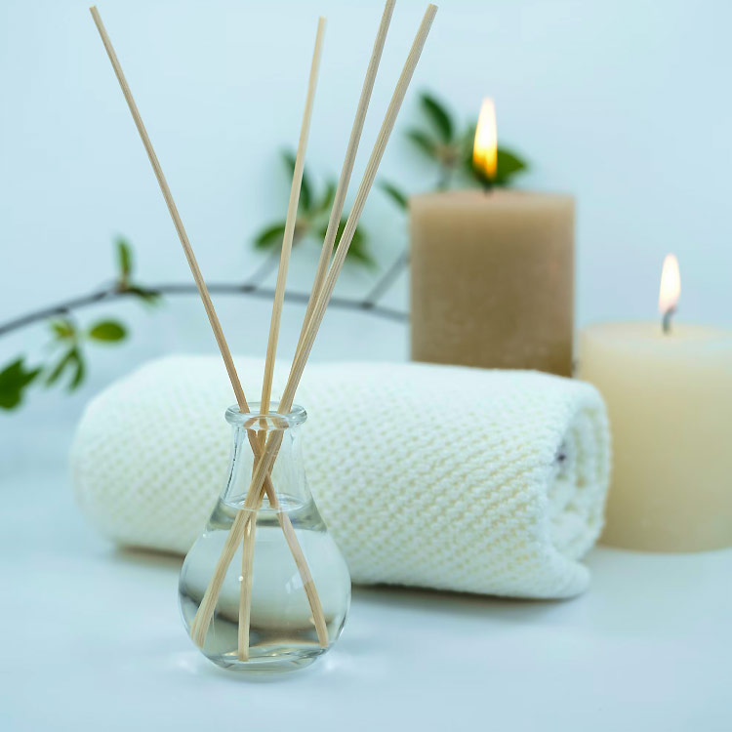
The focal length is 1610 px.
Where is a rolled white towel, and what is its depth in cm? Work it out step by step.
Location: (369, 466)
Edge pixels: (76, 438), (607, 485)
Span in the image = √((607 − 76)² + (485 − 438)²) = 533 px
Real span ≈ 19.6 cm
Distance = focal length × real span / span in the image = 1610 × 19.6 / 533 = 59.2 cm
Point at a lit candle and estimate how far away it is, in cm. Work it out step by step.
Location: (493, 271)
Edge pixels: (483, 103), (503, 367)
Span in the image = √((503 − 483)² + (367 − 103)²) = 265 px
Real span ≈ 11.0 cm
Distance = focal length × real span / span in the image = 1610 × 11.0 / 265 = 66.8 cm
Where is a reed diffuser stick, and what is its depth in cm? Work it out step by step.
Location: (271, 359)
Edge pixels: (247, 657), (320, 18)
Span in the image = √((320 − 247)² + (657 − 18)²) = 643 px
Real span ≈ 20.7 cm
Distance = focal length × real span / span in the image = 1610 × 20.7 / 643 = 51.8 cm
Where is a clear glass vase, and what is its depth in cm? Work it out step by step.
Location: (264, 561)
Edge pixels: (263, 669), (272, 405)
Span in the image = √((272 − 263)² + (669 − 405)²) = 264 px
Real span ≈ 8.5 cm
Distance = focal length × real span / span in the image = 1610 × 8.5 / 264 = 51.8 cm
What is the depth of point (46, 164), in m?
0.89
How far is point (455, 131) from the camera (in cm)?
86.9
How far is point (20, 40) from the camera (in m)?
0.87
